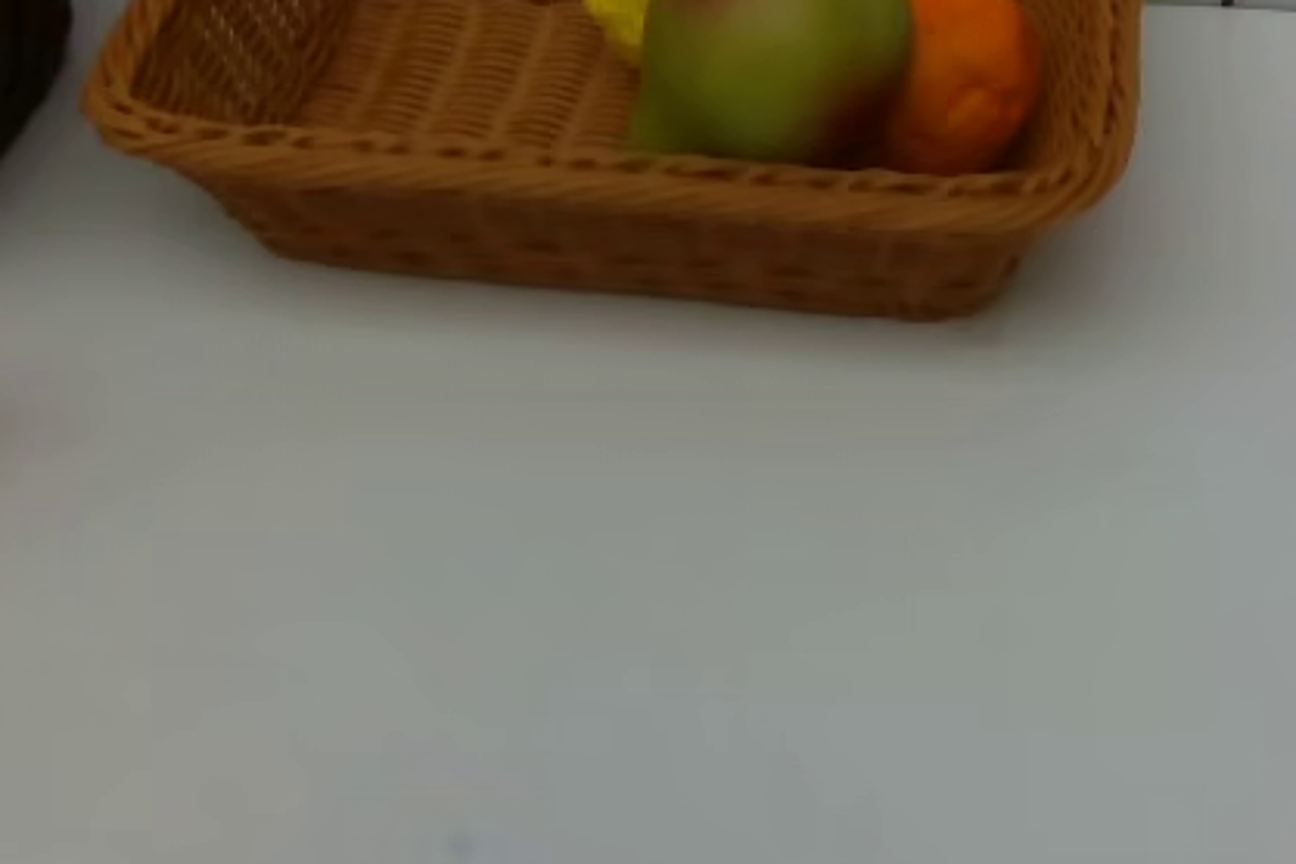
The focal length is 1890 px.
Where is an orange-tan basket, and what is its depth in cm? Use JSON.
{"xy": [358, 48], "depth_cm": 66.4}
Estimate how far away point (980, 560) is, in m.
0.509
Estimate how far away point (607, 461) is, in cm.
53.5
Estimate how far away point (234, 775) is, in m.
0.465
